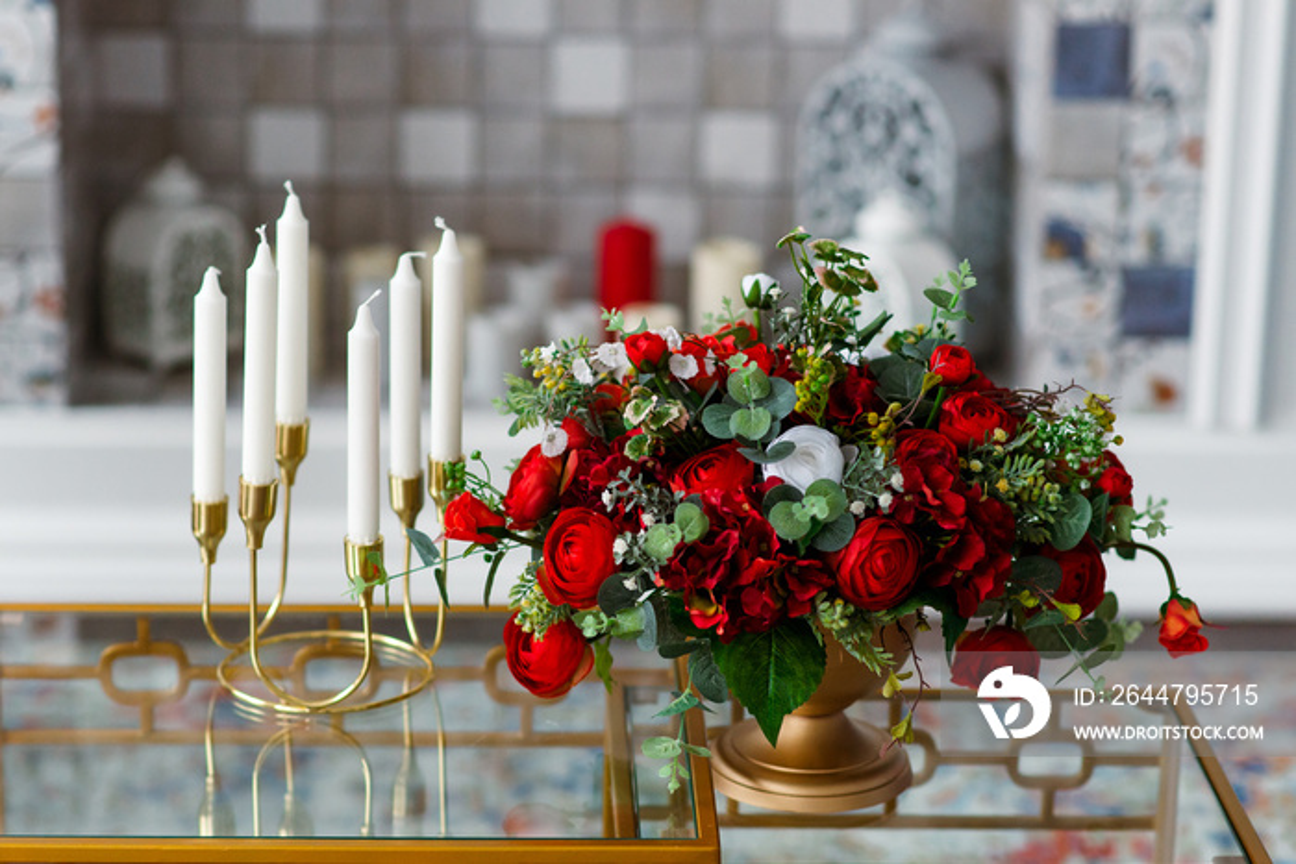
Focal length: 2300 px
I'd like the distance from the camera to the floral arrangement near [806, 504]. Use feet. Digits only.
Answer: 4.5
I'd like the distance from the camera to the gold footed vase near [819, 746]. Use feet. Digits only.
Answer: 4.9
I'd like the distance from the camera to the red pillar candle near [626, 265]. Use feet. Digits only.
Answer: 9.0
I'd like the distance from the camera to the candelabra base near [324, 652]. Use feet. Digits only.
Answer: 5.6
I'd like the distance from the camera to the spot at [530, 197]. Use feet. Digits only.
Answer: 9.8
I'd like the distance from the camera to the spot at [145, 698]. Use feet. Digits only.
Answer: 5.3
Say the depth of the spot at [126, 707]. Use feet. Digits only.
Answer: 5.3
Looking at this photo, what's the depth of the spot at [1121, 267], in feet? Digits only.
Answer: 8.6
